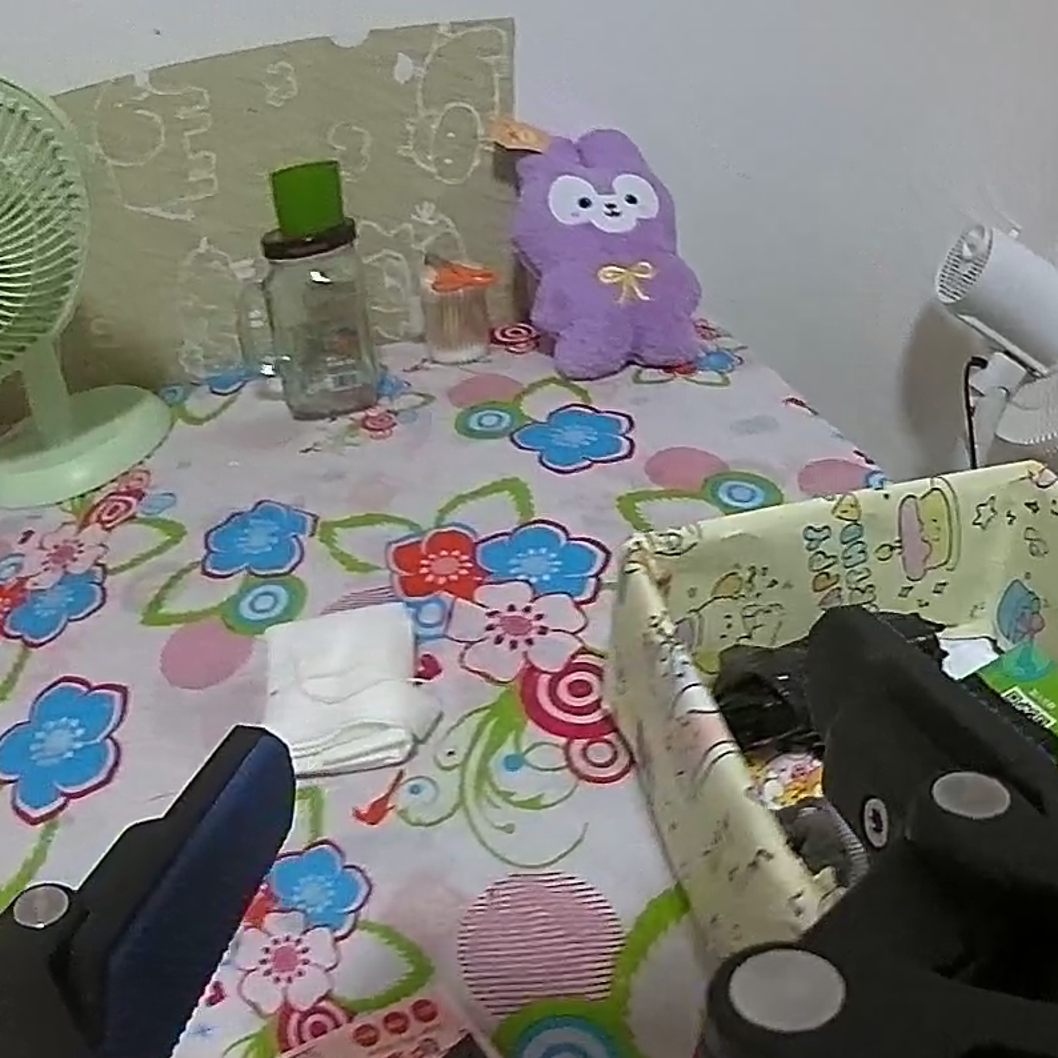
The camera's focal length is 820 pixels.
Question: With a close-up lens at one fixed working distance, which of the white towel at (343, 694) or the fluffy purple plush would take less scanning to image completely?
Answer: The white towel.

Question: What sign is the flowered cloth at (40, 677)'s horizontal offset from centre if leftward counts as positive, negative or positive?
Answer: Positive.

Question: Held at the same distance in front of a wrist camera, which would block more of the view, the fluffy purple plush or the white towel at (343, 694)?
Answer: The fluffy purple plush.

